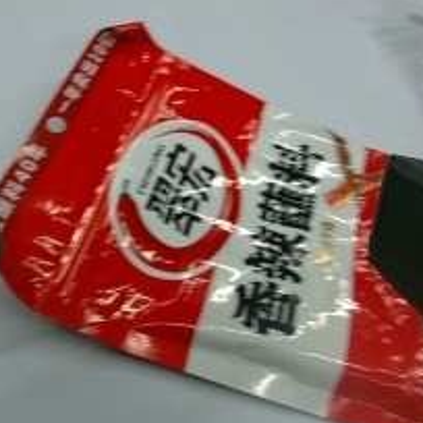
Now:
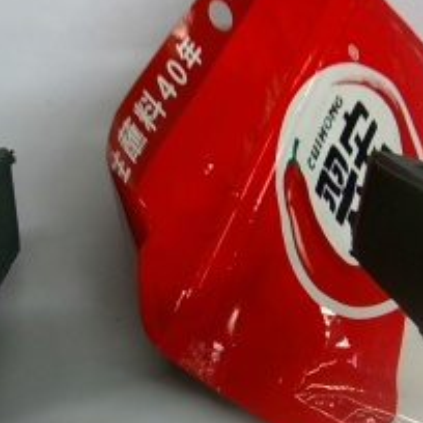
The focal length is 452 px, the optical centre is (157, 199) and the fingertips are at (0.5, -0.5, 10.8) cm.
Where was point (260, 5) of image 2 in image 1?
[87, 107]
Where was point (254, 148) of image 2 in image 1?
[91, 194]
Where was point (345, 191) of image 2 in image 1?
[171, 203]
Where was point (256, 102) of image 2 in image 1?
[90, 167]
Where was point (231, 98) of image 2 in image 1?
[70, 170]
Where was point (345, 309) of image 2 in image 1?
[167, 275]
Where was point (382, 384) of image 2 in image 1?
[192, 313]
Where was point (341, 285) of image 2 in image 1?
[166, 261]
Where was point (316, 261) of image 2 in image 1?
[146, 250]
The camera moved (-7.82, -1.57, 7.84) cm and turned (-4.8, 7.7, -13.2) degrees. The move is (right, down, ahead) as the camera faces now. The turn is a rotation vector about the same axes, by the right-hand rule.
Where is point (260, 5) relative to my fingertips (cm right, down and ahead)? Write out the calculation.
In image 1: (87, 107)
Lens distortion: small
With the camera's turn undone = (87, 107) rotated by (4.8, -7.7, 13.2) degrees = (50, 42)
Shift in x = 50 - 260 = -210 px
Pixels from centre = 50 - 157 = -107 px
Depth = (focal length * move right - pixels from centre * move ahead) / shift = (452 * (-7.82) - (-107) * 7.84) / (-210) = (-3534.64 - (-838.88)) / (-210) = -2695.76 / (-210) = 12.8 cm
Right of the camera = (x - centre x) * depth / focal length = (260 - 157) * 12.8 / 452 = 2.9 cm
Down from the camera = (y - centre y) * depth / focal length = (5 - 199) * 12.8 / 452 = -5.5 cm
Offset = (right, down, depth) - fingertips = (2.9, -5.5, 12.8) - (0.5, -0.5, 10.8) = (2.4, -5.0, 2.0) cm
If I closed now, would that point be between the fingertips? no
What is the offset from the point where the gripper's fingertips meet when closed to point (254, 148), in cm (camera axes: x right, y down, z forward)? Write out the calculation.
In image 1: (91, 194)
Lens distortion: small
With the camera's turn undone = (91, 194) rotated by (4.8, -7.7, 13.2) degrees = (35, 133)
Shift in x = 35 - 254 = -219 px
Pixels from centre = 35 - 157 = -122 px
Depth = (focal length * move right - pixels from centre * move ahead) / shift = (452 * (-7.82) - (-122) * 7.84) / (-219) = (-3534.64 - (-956.48)) / (-219) = -2578.16 / (-219) = 11.8 cm
Right of the camera = (x - centre x) * depth / focal length = (254 - 157) * 11.8 / 452 = 2.5 cm
Down from the camera = (y - centre y) * depth / focal length = (148 - 199) * 11.8 / 452 = -1.3 cm
Offset = (right, down, depth) - fingertips = (2.5, -1.3, 11.8) - (0.5, -0.5, 10.8) = (2.0, -0.8, 1.0) cm
If I closed now, would that point be between the fingertips? maybe
